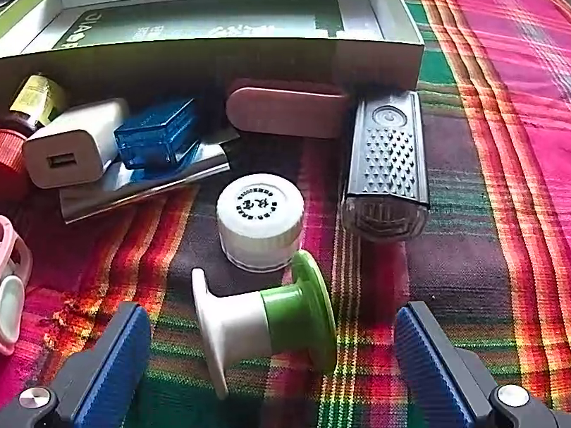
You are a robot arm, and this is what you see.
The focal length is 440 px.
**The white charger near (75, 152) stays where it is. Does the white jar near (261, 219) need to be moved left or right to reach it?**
Left.

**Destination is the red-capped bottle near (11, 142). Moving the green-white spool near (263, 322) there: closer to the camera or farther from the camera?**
Farther.

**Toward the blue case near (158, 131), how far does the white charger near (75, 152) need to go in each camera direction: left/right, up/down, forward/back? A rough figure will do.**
32 mm to the right / 6 mm up / 2 mm back.

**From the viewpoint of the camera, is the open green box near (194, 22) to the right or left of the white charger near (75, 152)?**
Right.

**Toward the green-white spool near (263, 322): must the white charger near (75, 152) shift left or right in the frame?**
Right.

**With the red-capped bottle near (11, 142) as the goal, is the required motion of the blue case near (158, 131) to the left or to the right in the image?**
Left.

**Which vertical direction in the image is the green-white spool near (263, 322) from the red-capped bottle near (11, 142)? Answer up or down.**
Down.

